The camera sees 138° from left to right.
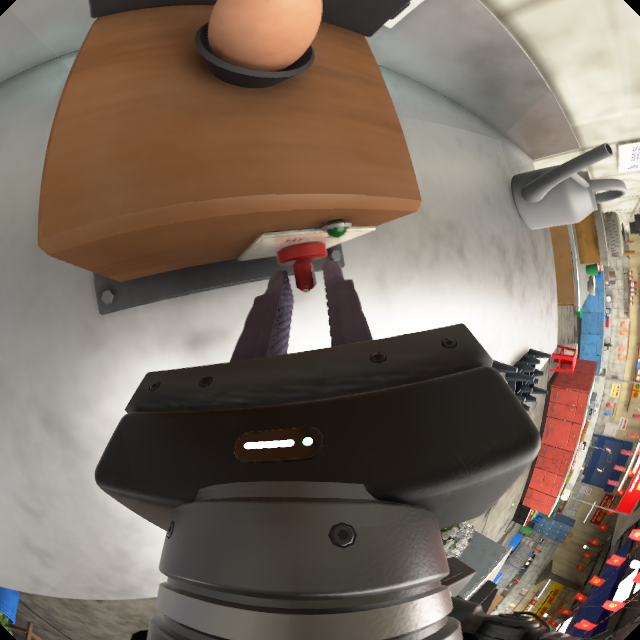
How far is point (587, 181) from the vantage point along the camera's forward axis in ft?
0.99

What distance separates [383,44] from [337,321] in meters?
0.42

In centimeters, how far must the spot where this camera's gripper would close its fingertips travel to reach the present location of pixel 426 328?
19.7

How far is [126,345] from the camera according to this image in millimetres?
170

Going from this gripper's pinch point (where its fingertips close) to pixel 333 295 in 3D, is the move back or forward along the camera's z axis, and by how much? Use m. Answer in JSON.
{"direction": "back", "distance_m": 0.053}

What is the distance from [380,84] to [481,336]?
395mm

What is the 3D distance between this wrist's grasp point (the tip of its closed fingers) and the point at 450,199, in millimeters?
298

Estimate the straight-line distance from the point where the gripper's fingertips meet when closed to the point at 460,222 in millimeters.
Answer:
303

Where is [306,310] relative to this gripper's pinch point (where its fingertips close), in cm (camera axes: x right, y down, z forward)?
(-0.4, 1.8, 5.7)

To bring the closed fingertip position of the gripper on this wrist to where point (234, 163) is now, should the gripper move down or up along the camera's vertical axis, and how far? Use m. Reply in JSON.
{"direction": "up", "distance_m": 0.030}

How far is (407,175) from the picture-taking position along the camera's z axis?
0.394 feet

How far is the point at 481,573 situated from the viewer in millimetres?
953

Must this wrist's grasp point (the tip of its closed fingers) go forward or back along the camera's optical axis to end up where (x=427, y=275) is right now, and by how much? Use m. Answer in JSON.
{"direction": "forward", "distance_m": 0.129}

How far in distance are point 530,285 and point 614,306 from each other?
7868 millimetres

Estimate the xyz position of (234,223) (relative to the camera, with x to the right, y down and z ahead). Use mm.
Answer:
(-35, -39, 100)

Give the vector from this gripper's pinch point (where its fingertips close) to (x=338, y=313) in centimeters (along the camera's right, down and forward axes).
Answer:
(1.6, 2.4, -7.0)

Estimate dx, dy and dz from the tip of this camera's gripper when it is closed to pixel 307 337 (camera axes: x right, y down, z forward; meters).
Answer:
(-0.003, 0.043, 0.058)

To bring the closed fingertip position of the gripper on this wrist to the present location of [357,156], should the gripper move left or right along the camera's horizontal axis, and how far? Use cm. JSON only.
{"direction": "right", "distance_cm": 2.6}

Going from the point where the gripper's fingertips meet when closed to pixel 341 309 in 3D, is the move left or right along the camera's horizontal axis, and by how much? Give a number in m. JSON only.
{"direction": "right", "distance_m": 0.018}

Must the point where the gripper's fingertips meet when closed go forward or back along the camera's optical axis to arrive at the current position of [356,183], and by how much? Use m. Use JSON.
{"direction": "back", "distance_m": 0.078}
